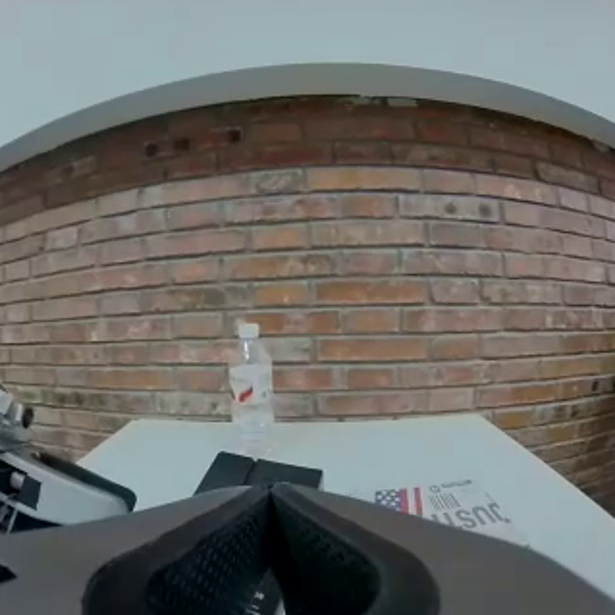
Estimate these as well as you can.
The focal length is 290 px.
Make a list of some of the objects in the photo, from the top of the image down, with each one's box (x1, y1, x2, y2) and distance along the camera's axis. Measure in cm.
clear plastic bottle: [229, 324, 274, 457], 45.4 cm
black box: [195, 451, 254, 494], 29.4 cm
black box: [247, 459, 322, 490], 28.0 cm

